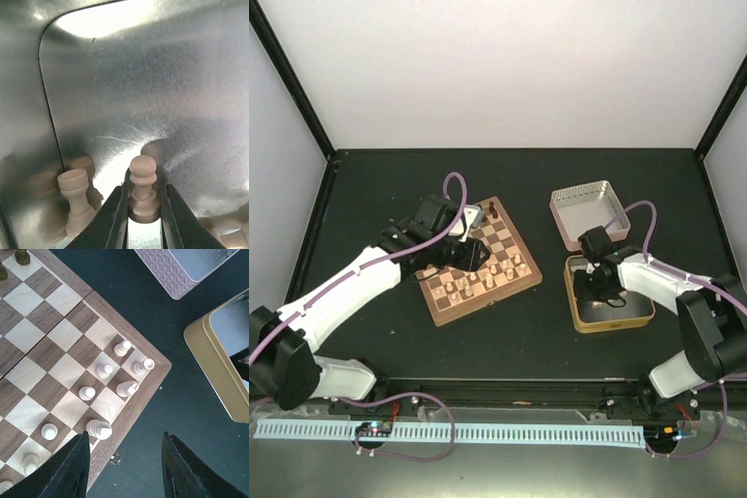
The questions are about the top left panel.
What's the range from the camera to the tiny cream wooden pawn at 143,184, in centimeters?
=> 8.4 cm.
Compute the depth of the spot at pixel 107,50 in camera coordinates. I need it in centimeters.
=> About 8.7 cm.
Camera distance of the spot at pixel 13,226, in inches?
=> Its depth is about 2.7 in.
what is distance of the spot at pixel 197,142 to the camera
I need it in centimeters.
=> The spot at pixel 197,142 sits about 8.9 cm away.
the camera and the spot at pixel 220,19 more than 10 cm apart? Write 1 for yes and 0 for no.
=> 0
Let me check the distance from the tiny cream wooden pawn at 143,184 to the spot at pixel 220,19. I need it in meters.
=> I get 0.072 m.
